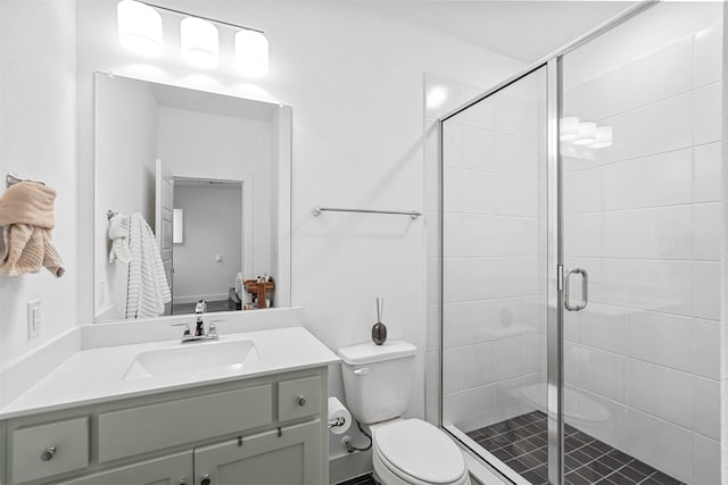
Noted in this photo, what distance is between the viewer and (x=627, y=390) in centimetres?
151

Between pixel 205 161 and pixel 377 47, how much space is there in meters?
1.16

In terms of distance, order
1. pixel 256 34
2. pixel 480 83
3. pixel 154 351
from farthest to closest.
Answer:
1. pixel 480 83
2. pixel 256 34
3. pixel 154 351

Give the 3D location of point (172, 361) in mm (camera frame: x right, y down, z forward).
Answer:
(-759, 473, 1373)

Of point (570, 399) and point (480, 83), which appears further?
point (480, 83)

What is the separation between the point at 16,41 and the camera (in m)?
0.98

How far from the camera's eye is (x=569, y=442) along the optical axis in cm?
148

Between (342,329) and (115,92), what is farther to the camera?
(342,329)

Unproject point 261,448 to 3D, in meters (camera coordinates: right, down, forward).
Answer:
(-0.35, 0.70, 1.17)

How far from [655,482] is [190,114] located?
2518 millimetres

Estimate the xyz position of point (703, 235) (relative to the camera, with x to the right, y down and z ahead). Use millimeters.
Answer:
(1207, -24, 1232)

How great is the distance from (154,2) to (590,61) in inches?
73.7

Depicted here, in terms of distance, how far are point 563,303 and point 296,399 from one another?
45.6 inches

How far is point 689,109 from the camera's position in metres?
1.27

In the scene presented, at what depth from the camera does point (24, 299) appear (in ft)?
3.31

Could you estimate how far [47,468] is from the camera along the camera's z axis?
0.92 metres

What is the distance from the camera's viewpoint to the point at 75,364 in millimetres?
1217

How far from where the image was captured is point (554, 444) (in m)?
1.48

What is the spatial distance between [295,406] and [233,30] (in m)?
1.66

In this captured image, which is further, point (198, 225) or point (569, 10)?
point (569, 10)

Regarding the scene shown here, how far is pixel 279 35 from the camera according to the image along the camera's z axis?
5.65ft

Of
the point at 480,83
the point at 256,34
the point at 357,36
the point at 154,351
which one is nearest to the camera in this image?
the point at 154,351

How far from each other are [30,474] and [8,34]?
1.18 meters
